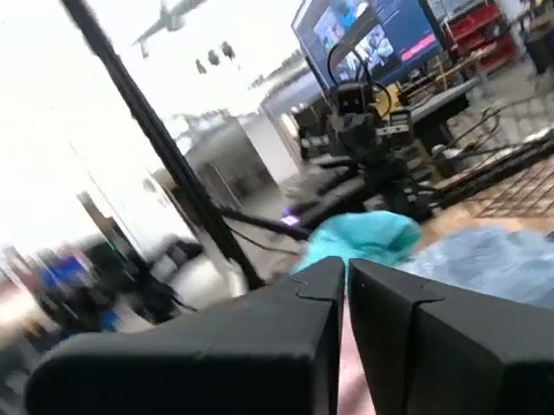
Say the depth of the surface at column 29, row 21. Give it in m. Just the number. 3.63
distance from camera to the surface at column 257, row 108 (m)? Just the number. 4.95
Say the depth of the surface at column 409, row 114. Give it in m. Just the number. 0.57
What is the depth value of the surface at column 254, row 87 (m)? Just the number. 4.85
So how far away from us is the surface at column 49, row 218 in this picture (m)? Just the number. 3.98
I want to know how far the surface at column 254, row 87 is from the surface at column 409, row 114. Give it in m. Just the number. 4.53
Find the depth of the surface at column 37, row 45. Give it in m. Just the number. 3.74
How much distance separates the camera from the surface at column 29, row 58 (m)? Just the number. 3.75
